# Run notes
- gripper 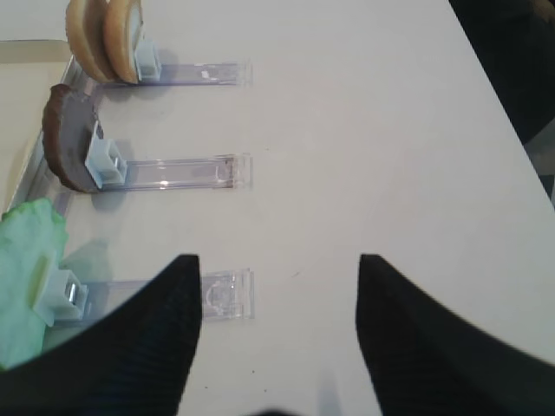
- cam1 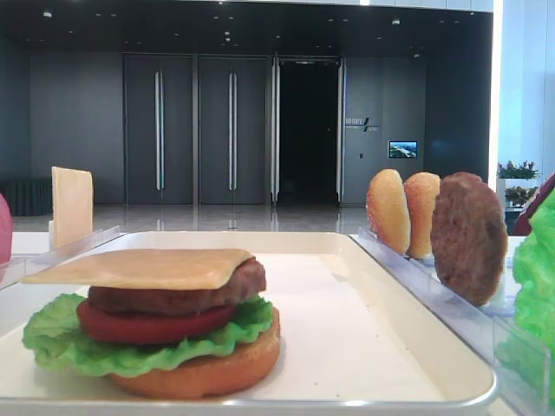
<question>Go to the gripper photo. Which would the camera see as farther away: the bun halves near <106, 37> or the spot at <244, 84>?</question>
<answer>the spot at <244, 84></answer>
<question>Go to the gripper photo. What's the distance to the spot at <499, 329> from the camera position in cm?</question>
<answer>32 cm</answer>
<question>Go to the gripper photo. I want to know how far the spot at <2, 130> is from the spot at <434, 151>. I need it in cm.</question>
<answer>44 cm</answer>
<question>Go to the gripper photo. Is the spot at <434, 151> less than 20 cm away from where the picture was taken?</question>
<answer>no</answer>
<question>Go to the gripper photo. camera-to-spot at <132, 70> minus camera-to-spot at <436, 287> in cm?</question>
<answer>11 cm</answer>
